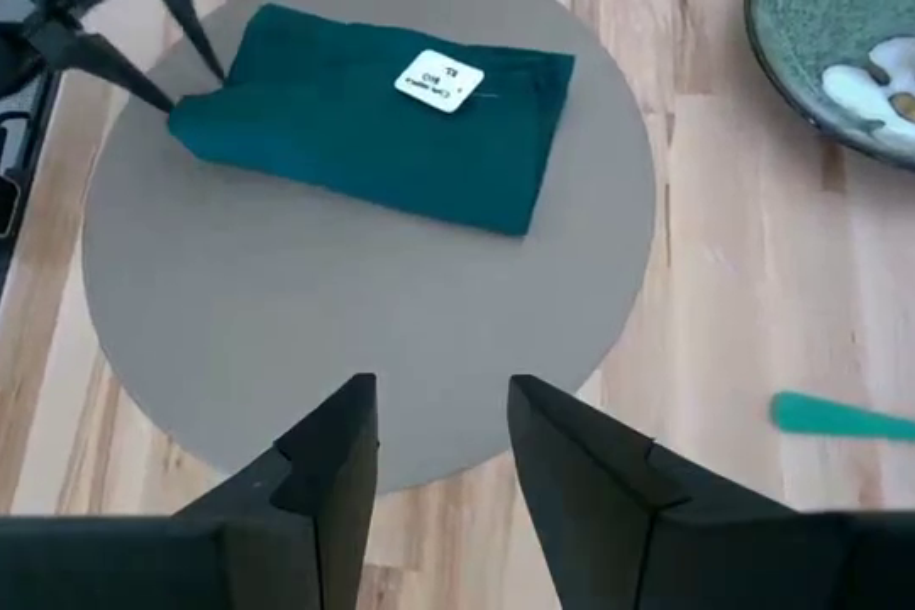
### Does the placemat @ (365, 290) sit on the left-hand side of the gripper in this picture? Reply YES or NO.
YES.

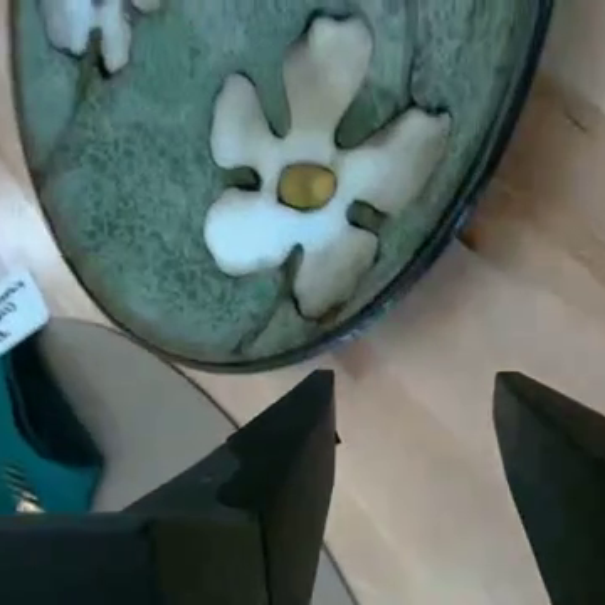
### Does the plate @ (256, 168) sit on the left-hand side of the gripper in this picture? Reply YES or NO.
YES.

